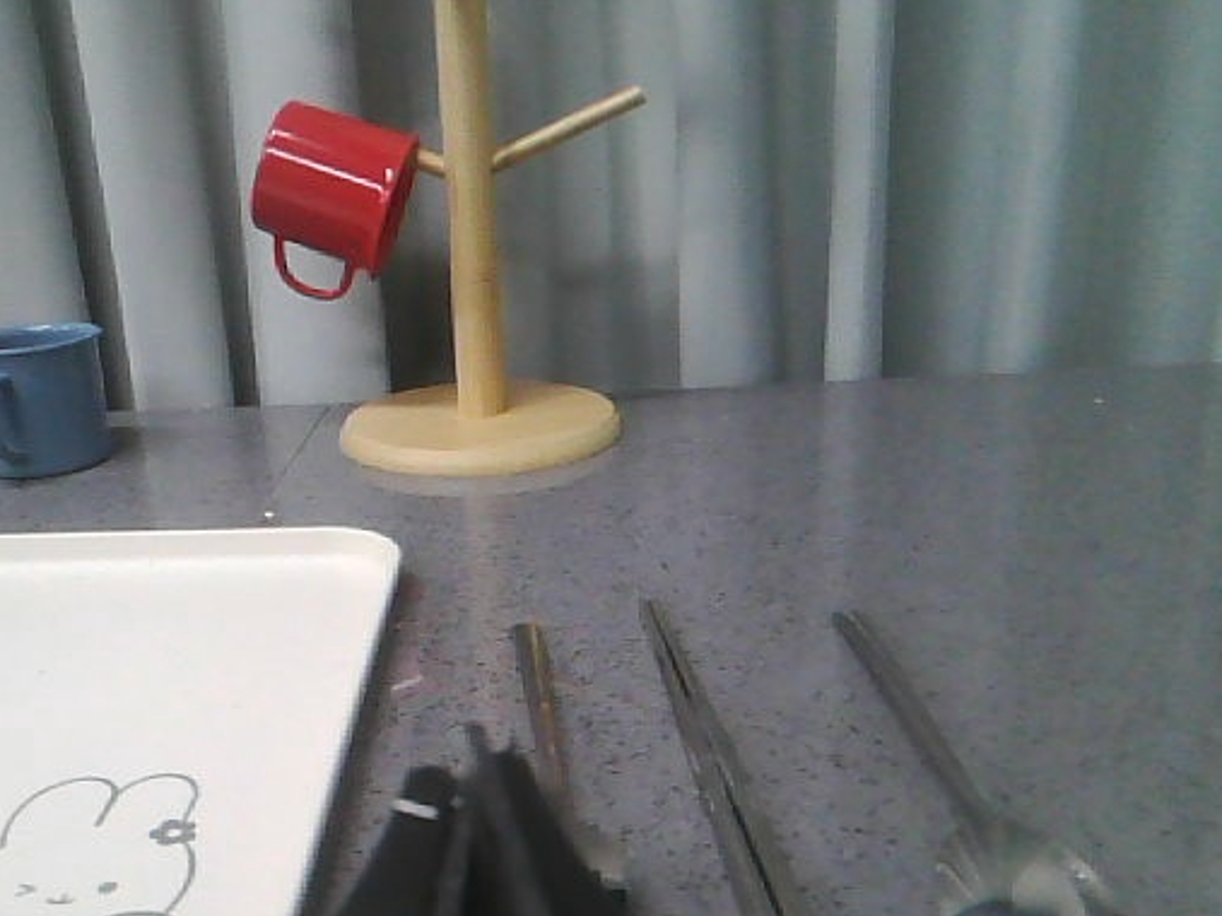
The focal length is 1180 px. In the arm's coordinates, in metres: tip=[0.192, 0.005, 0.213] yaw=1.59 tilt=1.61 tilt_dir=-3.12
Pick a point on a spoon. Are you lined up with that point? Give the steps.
Spoon: pixel (1001, 881)
Where the gripper would land if it went straight down: below the image
Offset right in the image: about 0.109 m
Offset up in the image: about 0.129 m
Image right, in the arm's axes = (cos(yaw), sin(yaw)) = (cos(1.59), sin(1.59)) = (-0.019, 1.000)
Image up, in the arm's axes = (-sin(yaw), cos(yaw)) = (-1.000, -0.019)
Move = offset right * image right + offset up * image up = 0.109 * (-0.019, 1.000) + 0.129 * (-1.000, -0.019) = (-0.131, 0.107) m
Goal = tip + move = (0.192, 0.005) + (-0.131, 0.107) = (0.061, 0.112) m
Length of the move = sqrt((-0.131)^2 + 0.107^2) = 0.169 m
Lined up (within 0.02 m)? 0.169 >= 0.02, so no
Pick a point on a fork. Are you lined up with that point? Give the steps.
Fork: pixel (548, 726)
Where the gripper would land if it went straight down: below the image
Offset right in the image: about 0.014 m
Offset up in the image: about 0.207 m
Image right, in the arm's axes = (cos(yaw), sin(yaw)) = (cos(1.59), sin(1.59)) = (-0.019, 1.000)
Image up, in the arm's axes = (-sin(yaw), cos(yaw)) = (-1.000, -0.019)
Move = offset right * image right + offset up * image up = 0.014 * (-0.019, 1.000) + 0.207 * (-1.000, -0.019) = (-0.207, 0.010) m
Goal = tip + move = (0.192, 0.005) + (-0.207, 0.010) = (-0.015, 0.015) m
Length of the move = sqrt((-0.207)^2 + 0.010^2) = 0.207 m
Lined up (within 0.02 m)? 0.207 >= 0.02, so no
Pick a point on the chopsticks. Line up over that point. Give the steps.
Chopsticks: pixel (729, 784)
Where the gripper would land if it went straight down: below the image
Offset right in the image: about 0.058 m
Offset up in the image: about 0.172 m
Image right, in the arm's axes = (cos(yaw), sin(yaw)) = (cos(1.59), sin(1.59)) = (-0.019, 1.000)
Image up, in the arm's axes = (-sin(yaw), cos(yaw)) = (-1.000, -0.019)
Move = offset right * image right + offset up * image up = 0.058 * (-0.019, 1.000) + 0.172 * (-1.000, -0.019) = (-0.173, 0.055) m
Goal = tip + move = (0.192, 0.005) + (-0.173, 0.055) = (0.019, 0.060) m
Length of the move = sqrt((-0.173)^2 + 0.055^2) = 0.182 m
Lined up already (within 0.02 m)? 0.182 >= 0.02, so no
